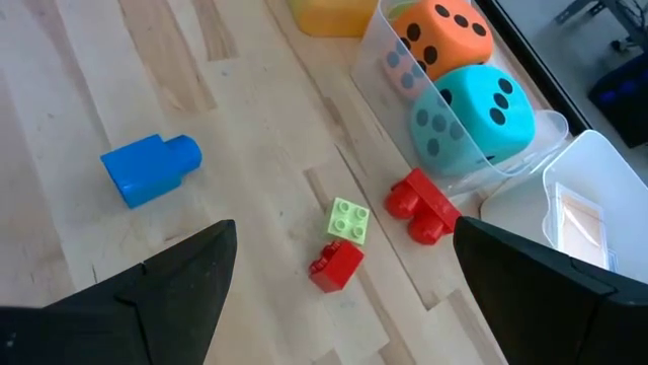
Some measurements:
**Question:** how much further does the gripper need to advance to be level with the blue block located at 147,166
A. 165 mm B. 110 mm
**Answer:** B

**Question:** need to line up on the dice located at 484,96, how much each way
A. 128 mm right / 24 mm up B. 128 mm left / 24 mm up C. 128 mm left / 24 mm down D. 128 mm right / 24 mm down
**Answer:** A

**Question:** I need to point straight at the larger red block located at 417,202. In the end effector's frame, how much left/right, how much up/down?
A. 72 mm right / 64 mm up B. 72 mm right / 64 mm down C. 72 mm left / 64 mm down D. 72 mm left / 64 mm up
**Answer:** B

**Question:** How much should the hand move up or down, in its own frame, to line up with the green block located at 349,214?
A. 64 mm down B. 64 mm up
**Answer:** A

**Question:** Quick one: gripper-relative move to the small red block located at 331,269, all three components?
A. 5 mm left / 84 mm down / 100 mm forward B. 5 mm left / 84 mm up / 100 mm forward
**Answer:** A

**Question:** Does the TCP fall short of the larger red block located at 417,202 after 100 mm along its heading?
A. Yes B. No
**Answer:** A

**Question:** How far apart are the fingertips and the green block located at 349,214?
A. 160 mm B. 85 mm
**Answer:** A

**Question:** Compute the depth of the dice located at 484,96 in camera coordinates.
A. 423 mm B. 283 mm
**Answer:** B

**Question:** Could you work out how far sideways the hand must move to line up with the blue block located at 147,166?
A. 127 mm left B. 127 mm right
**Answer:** A

